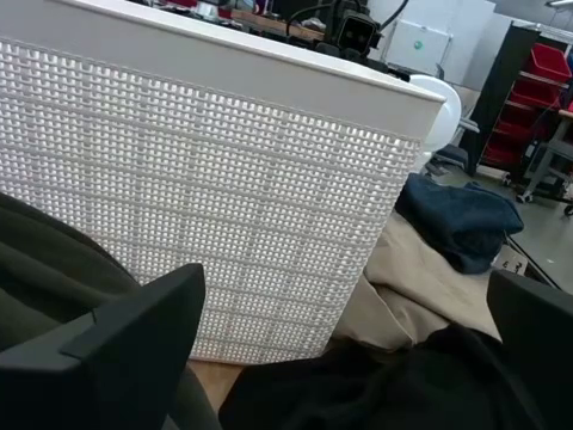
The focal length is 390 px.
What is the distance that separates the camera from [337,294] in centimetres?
24.7

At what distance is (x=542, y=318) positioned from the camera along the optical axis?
81mm

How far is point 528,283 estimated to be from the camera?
0.294 ft

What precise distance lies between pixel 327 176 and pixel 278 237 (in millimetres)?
47

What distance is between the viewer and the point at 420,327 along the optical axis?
29.9 cm

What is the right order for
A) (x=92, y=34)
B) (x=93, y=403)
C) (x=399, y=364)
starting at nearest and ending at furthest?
(x=93, y=403) < (x=92, y=34) < (x=399, y=364)

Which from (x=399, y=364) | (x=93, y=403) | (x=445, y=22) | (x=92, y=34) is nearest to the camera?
(x=93, y=403)

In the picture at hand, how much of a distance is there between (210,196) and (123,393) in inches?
5.73

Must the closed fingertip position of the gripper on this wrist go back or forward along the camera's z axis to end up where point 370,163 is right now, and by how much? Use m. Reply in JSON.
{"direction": "forward", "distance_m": 0.092}

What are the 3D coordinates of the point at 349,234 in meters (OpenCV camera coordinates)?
(0.037, 0.011, 0.223)

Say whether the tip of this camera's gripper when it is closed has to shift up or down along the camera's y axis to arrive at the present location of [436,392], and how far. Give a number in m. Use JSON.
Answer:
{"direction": "down", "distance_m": 0.080}

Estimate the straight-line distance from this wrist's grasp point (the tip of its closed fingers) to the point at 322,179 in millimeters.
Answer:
104

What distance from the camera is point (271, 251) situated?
0.229m

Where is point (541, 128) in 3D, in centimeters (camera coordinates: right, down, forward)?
(276.9, -94.2, 401.3)

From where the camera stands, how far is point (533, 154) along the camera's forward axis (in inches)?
164.19

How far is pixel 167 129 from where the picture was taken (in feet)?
0.630

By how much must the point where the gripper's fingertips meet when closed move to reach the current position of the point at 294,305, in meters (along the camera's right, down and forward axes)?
(-0.012, 0.039, 0.143)

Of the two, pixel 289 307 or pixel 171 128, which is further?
pixel 289 307

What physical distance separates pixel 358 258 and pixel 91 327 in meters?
0.179

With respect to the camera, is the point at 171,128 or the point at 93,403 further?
the point at 171,128

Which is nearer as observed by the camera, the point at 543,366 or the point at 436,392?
the point at 543,366

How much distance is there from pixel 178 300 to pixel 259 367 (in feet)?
0.667

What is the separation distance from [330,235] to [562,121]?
459.1 cm

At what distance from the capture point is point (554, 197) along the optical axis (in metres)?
4.154

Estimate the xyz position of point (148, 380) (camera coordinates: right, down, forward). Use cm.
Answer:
(-2.8, 3.3, 7.9)

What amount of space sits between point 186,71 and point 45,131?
0.077 meters

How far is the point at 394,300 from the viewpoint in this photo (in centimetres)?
30.7
